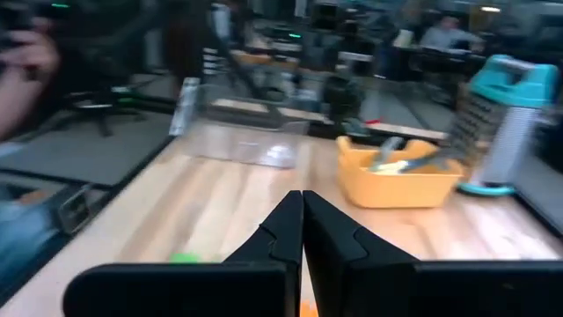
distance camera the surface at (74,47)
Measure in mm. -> 2560mm or so.
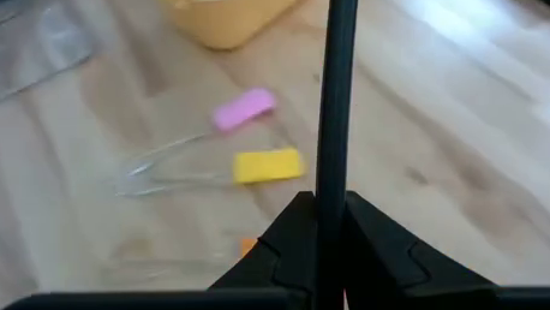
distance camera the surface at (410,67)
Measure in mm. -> 395mm or so.
